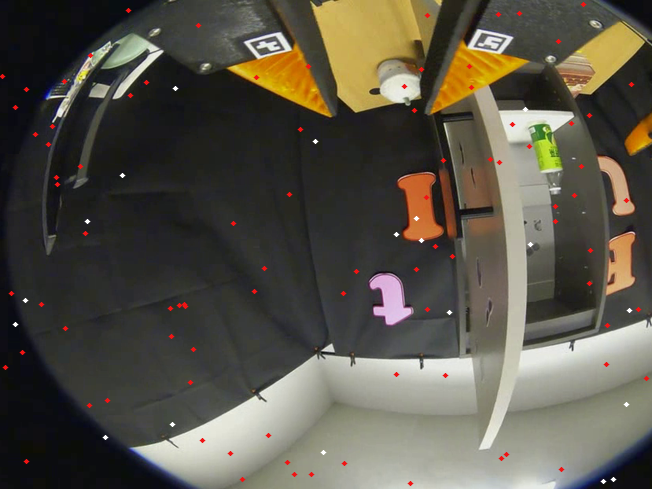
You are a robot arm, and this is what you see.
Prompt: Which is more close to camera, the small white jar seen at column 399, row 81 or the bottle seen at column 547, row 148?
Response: The bottle, I think.

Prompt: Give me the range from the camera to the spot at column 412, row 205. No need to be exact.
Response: That's 42 in.

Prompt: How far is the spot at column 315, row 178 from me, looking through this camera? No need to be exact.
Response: 49 in, roughly.

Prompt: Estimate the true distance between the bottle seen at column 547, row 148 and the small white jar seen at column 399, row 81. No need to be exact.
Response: 19 in or so.

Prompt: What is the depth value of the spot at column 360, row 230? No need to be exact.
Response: About 47 in.

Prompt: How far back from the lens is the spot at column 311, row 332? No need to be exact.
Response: I'd say 53 in.

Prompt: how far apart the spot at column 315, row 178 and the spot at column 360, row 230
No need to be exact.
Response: roughly 15 in

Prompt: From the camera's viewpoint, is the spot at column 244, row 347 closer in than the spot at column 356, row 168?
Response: Yes

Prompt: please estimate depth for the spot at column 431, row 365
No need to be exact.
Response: I'd say 65 in.

